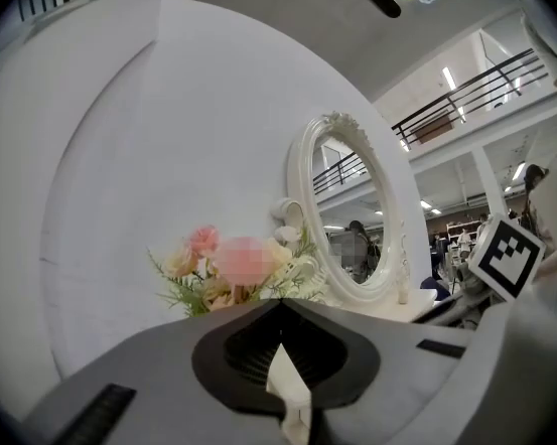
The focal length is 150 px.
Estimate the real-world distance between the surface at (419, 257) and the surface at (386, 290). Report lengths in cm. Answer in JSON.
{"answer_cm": 58.2}
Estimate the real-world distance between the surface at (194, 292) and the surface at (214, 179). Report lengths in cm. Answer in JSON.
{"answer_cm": 23.7}
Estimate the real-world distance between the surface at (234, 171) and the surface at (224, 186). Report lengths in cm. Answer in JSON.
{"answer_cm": 4.6}
